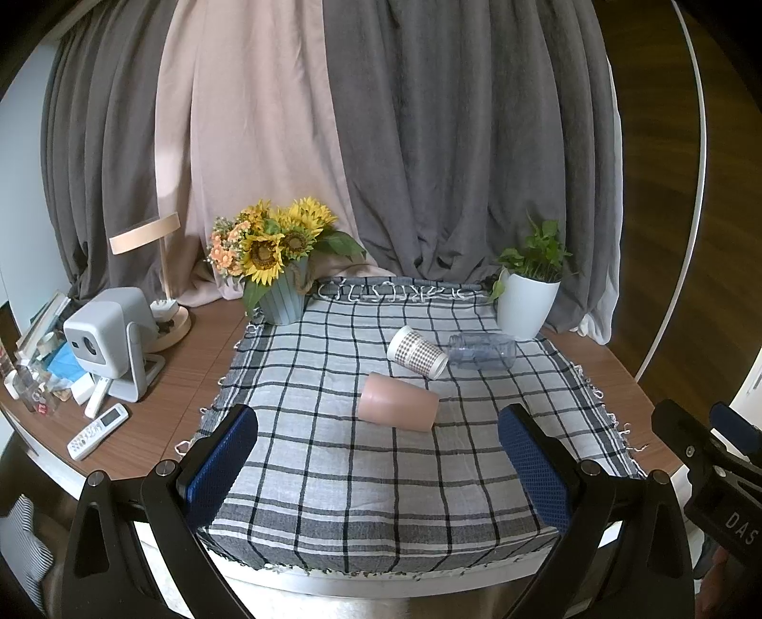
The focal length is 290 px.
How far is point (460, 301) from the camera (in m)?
0.750
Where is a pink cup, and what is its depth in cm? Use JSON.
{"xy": [398, 401], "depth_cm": 39.2}
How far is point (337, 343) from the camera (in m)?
0.599
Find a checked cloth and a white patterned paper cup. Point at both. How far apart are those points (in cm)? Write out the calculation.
Checked cloth: at (334, 457), depth ≈ 37.0 cm
White patterned paper cup: at (417, 353), depth ≈ 49.7 cm
Difference across the image ≈ 18.6 cm
Depth difference = 49.7 - 37.0 = 12.7 cm
Distance = √(difference across the image² + depth difference²) = √(18.6² + 12.7²) = 22.5 cm
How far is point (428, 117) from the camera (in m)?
0.516
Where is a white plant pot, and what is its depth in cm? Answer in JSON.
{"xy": [526, 307], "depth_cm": 57.3}
